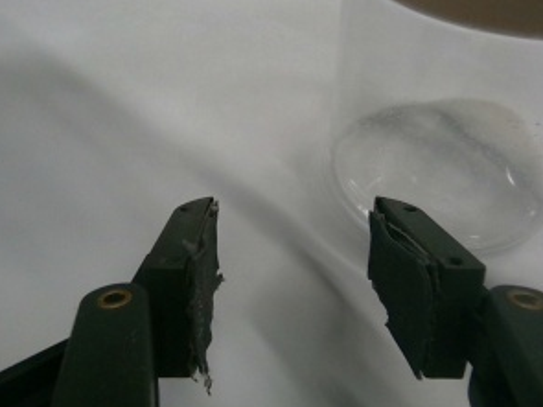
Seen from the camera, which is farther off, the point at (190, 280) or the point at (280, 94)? The point at (280, 94).
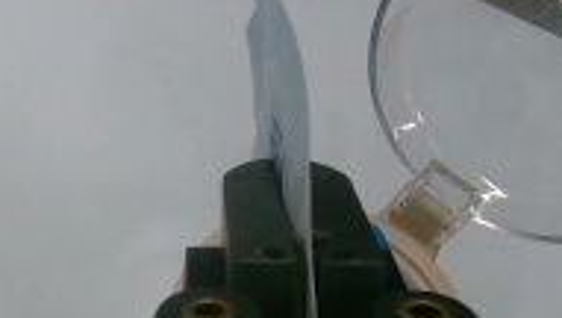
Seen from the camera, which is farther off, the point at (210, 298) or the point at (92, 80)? The point at (92, 80).
